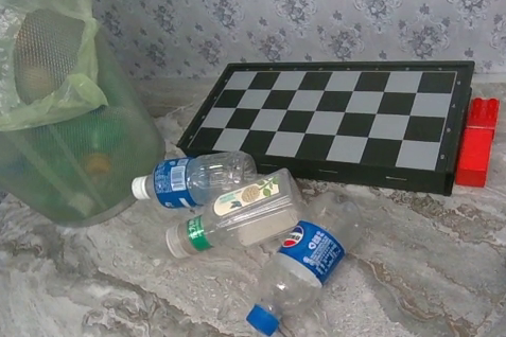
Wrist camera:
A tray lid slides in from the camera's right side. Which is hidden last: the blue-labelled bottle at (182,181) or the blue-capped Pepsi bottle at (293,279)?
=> the blue-labelled bottle
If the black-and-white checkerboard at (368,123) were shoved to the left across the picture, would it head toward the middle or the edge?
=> the middle
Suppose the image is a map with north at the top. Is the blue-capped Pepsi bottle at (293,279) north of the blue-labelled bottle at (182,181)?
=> no
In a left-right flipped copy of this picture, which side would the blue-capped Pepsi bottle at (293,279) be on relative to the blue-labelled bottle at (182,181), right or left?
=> left
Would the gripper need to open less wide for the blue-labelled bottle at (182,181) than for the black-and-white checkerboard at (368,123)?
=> yes
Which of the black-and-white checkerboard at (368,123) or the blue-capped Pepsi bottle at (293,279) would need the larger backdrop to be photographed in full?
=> the black-and-white checkerboard
